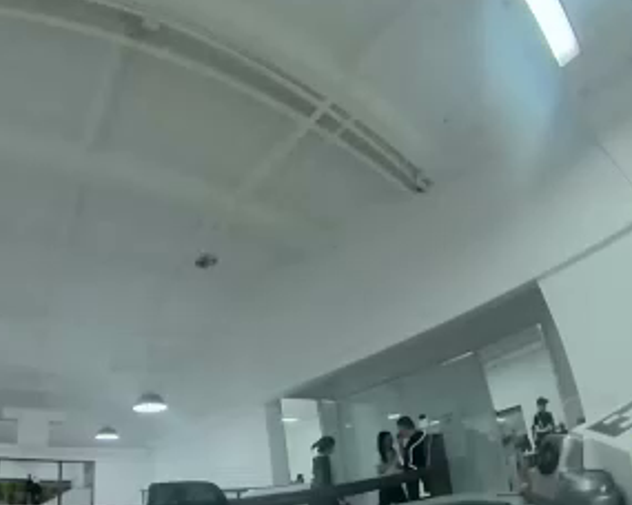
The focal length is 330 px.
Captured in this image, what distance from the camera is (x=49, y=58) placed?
5.898 ft

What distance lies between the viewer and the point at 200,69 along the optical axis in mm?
2092

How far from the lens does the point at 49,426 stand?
401.9 centimetres

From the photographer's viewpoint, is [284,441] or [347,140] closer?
[347,140]

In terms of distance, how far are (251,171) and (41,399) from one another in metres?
5.524

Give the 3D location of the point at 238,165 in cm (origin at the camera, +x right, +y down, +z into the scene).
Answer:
(-65.7, -81.2, 310.9)

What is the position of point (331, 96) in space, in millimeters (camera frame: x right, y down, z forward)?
(158, -1115, 2557)

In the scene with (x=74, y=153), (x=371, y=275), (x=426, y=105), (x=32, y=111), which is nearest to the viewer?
(x=32, y=111)

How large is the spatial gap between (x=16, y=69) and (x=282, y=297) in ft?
12.572

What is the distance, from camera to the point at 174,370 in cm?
548.3

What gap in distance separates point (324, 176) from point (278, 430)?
351.9 cm

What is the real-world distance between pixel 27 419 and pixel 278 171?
19.013ft

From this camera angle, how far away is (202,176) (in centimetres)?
306.1

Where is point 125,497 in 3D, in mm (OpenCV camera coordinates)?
(-3040, 4251, 4104)

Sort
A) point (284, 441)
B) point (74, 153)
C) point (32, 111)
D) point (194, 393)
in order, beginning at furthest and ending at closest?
point (194, 393), point (284, 441), point (74, 153), point (32, 111)

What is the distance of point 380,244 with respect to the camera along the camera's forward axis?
156.92 inches

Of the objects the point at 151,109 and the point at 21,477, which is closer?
the point at 151,109

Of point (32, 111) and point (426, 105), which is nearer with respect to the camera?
point (32, 111)

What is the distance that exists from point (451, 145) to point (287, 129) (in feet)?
4.767

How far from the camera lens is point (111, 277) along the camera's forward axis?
356.6cm

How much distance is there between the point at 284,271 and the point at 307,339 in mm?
952

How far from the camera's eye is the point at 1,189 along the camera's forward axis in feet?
7.286

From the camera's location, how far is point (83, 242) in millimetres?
3040
